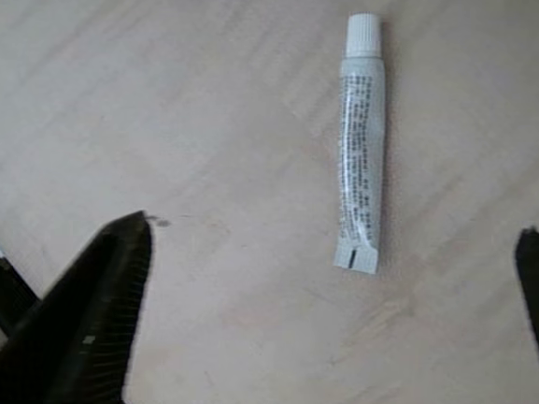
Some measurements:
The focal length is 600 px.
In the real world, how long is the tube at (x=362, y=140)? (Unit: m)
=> 0.075
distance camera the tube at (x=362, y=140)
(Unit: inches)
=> 6.9
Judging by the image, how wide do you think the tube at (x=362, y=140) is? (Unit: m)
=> 0.014
